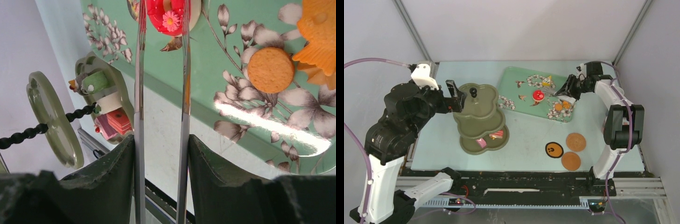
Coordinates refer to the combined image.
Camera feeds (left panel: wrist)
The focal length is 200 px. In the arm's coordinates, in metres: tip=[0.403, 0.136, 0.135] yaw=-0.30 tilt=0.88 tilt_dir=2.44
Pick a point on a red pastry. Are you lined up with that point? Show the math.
Red pastry: at (167, 16)
Going straight down, the gripper lands at: (246, 85)
Offset right in the picture ≈ -0.082 m
Offset up in the picture ≈ 0.067 m
Picture right, in the arm's axes = (cos(yaw), sin(yaw)) = (cos(-0.30), sin(-0.30)) = (0.955, -0.296)
Picture up, in the arm's axes = (-sin(yaw), cos(yaw)) = (0.296, 0.955)
Move = offset right * picture right + offset up * picture up = -0.082 * (0.955, -0.296) + 0.067 * (0.296, 0.955) = (-0.058, 0.088) m
Goal = tip + move = (0.403, 0.136) + (-0.058, 0.088) = (0.345, 0.224) m
Length of the move = sqrt((-0.058)^2 + 0.088^2) = 0.105 m
Lined up (within 0.02 m)? 0.105 >= 0.02, so no
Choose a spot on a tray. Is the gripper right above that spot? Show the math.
Tray: at (215, 61)
Going straight down, the gripper lands at: (246, 85)
Offset right in the picture ≈ -0.042 m
Offset up in the picture ≈ 0.018 m
Picture right, in the arm's axes = (cos(yaw), sin(yaw)) = (cos(-0.30), sin(-0.30)) = (0.955, -0.296)
Picture up, in the arm's axes = (-sin(yaw), cos(yaw)) = (0.296, 0.955)
Move = offset right * picture right + offset up * picture up = -0.042 * (0.955, -0.296) + 0.018 * (0.296, 0.955) = (-0.035, 0.030) m
Goal = tip + move = (0.403, 0.136) + (-0.035, 0.030) = (0.368, 0.166) m
Length of the move = sqrt((-0.035)^2 + 0.030^2) = 0.046 m
Lined up (within 0.02 m)? 0.046 >= 0.02, so no
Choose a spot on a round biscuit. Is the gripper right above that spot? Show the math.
Round biscuit: at (270, 70)
Going straight down, the gripper lands at: (246, 85)
Offset right in the picture ≈ 0.022 m
Offset up in the picture ≈ 0.026 m
Picture right, in the arm's axes = (cos(yaw), sin(yaw)) = (cos(-0.30), sin(-0.30)) = (0.955, -0.296)
Picture up, in the arm's axes = (-sin(yaw), cos(yaw)) = (0.296, 0.955)
Move = offset right * picture right + offset up * picture up = 0.022 * (0.955, -0.296) + 0.026 * (0.296, 0.955) = (0.029, 0.018) m
Goal = tip + move = (0.403, 0.136) + (0.029, 0.018) = (0.432, 0.154) m
Length of the move = sqrt(0.029^2 + 0.018^2) = 0.034 m
Lined up (within 0.02 m)? 0.034 >= 0.02, so no
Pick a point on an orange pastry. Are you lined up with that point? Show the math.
Orange pastry: at (331, 32)
Going straight down, the gripper lands at: (246, 85)
Offset right in the picture ≈ 0.059 m
Offset up in the picture ≈ 0.067 m
Picture right, in the arm's axes = (cos(yaw), sin(yaw)) = (cos(-0.30), sin(-0.30)) = (0.955, -0.296)
Picture up, in the arm's axes = (-sin(yaw), cos(yaw)) = (0.296, 0.955)
Move = offset right * picture right + offset up * picture up = 0.059 * (0.955, -0.296) + 0.067 * (0.296, 0.955) = (0.076, 0.047) m
Goal = tip + move = (0.403, 0.136) + (0.076, 0.047) = (0.479, 0.183) m
Length of the move = sqrt(0.076^2 + 0.047^2) = 0.089 m
Lined up (within 0.02 m)? 0.089 >= 0.02, so no
